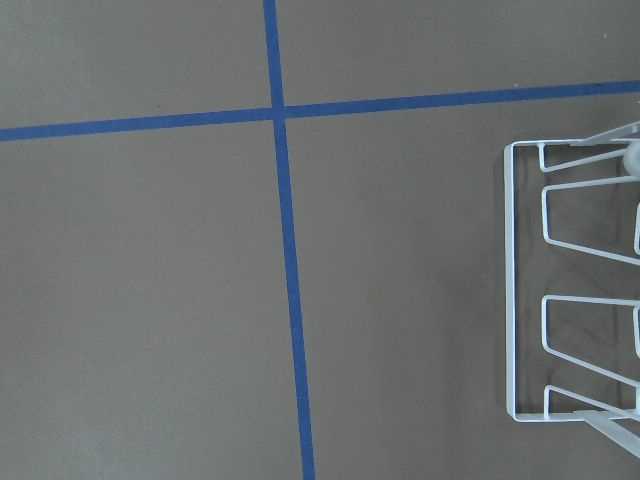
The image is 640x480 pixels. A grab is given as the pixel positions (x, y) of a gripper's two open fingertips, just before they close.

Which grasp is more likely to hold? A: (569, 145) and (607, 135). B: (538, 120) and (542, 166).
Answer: B

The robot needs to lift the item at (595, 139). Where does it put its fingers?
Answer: [[580, 116], [587, 166]]

